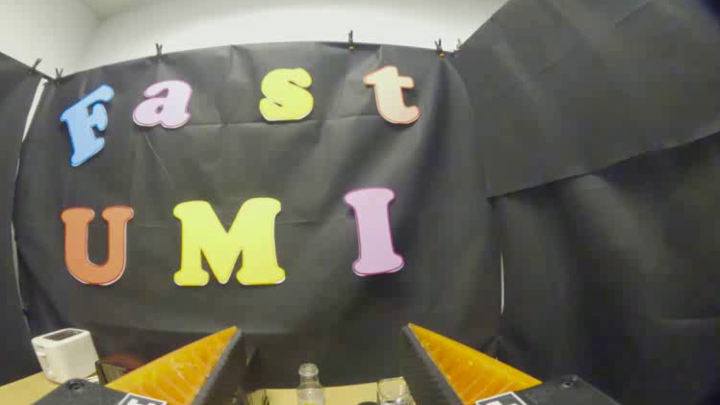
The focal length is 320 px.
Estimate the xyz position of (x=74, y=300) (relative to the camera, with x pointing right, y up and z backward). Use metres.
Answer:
(-1.004, -0.399, -0.687)

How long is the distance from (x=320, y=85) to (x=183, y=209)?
711 millimetres

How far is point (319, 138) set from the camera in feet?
3.440

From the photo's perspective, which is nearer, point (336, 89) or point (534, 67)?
point (534, 67)

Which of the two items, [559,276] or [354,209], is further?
[354,209]

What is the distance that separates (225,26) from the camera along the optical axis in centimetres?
122.6

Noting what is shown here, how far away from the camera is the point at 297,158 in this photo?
102.0 cm

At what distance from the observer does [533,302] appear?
0.820 m

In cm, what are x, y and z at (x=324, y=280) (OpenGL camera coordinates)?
(-10.6, -27.6, -93.1)

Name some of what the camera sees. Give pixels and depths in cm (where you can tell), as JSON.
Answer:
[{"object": "small jar", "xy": [395, 400], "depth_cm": 58.9}, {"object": "glass bottle", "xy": [311, 395]}]

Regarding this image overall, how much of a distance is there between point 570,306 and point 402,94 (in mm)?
1015

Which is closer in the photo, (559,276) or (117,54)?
(559,276)

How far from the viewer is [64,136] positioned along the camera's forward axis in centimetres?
77.0

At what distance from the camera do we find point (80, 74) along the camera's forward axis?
0.806 metres

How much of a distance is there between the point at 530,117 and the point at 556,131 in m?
0.124

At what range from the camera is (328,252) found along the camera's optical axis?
95.3 centimetres

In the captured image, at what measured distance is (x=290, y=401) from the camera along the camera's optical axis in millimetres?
667

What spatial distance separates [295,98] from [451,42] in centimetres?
83.9
